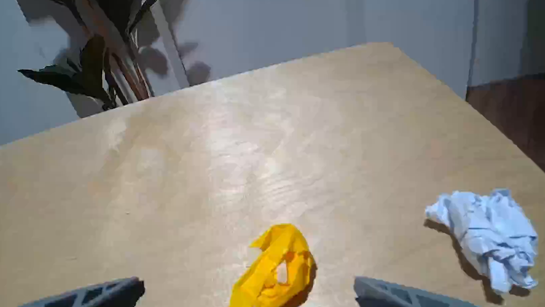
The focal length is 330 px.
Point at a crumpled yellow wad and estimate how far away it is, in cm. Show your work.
Location: (274, 273)
Endpoints: (251, 264), (309, 289)
Size in the image = √((309 - 251)² + (289 - 264)²) = 63 px
Physical size ≈ 3.1 cm
Distance = focal length × physical size / size in the image = 330 × 3.1 / 63 = 16.2 cm
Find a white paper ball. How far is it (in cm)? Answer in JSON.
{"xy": [487, 236], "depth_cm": 12.9}
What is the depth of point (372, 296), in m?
0.100
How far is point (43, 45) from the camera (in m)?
1.222
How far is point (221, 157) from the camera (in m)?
0.274
